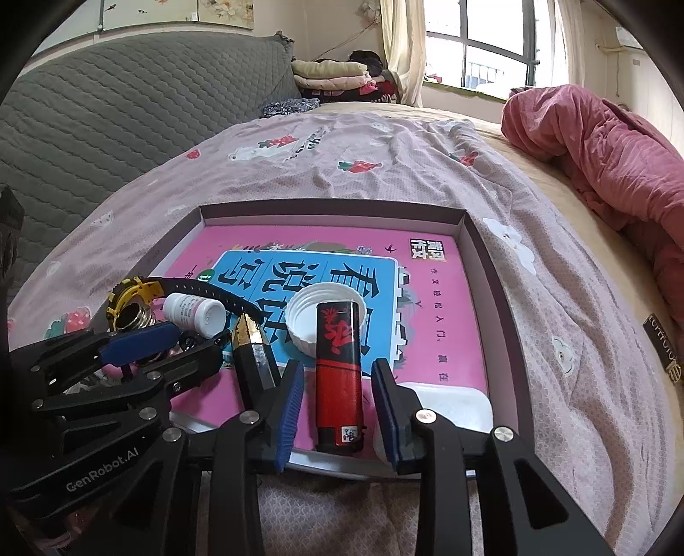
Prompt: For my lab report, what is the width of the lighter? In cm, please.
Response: roughly 2.3cm

